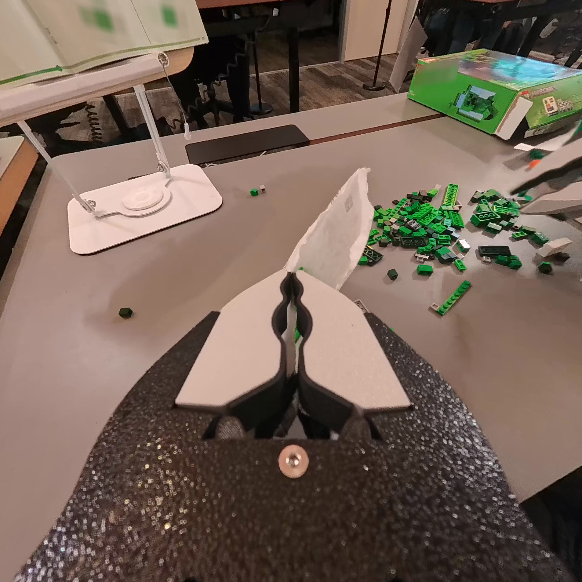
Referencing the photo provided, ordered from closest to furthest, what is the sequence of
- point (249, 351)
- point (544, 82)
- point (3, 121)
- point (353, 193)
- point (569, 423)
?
point (249, 351), point (353, 193), point (569, 423), point (3, 121), point (544, 82)

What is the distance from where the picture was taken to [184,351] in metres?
0.079

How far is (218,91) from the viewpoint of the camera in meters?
2.644

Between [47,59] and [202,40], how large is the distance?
19.7 centimetres

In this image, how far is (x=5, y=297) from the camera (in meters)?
0.303

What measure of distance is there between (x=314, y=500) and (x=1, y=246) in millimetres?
550

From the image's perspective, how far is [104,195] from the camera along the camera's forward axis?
42.0 centimetres

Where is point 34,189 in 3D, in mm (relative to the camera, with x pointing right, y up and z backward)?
(-479, 190, -458)

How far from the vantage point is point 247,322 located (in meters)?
0.091

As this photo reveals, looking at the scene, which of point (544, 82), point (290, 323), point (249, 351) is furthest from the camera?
point (544, 82)

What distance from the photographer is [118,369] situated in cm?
24.6

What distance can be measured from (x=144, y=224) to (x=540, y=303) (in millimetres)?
523

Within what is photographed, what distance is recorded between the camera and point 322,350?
79mm

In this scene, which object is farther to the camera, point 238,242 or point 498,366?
point 238,242

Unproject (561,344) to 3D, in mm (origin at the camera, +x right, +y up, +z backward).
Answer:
(273, -54, -249)

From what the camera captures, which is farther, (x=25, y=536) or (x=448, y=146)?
(x=448, y=146)

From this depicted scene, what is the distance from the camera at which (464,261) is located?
31.8 cm

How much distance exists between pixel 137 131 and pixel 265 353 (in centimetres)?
222.3

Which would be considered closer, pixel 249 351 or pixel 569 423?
pixel 249 351

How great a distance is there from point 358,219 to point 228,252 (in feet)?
0.725

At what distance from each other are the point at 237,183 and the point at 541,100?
593mm

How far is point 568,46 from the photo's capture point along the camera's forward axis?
9.546 feet

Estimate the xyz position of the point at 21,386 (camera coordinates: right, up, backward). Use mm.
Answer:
(-262, -92, -239)
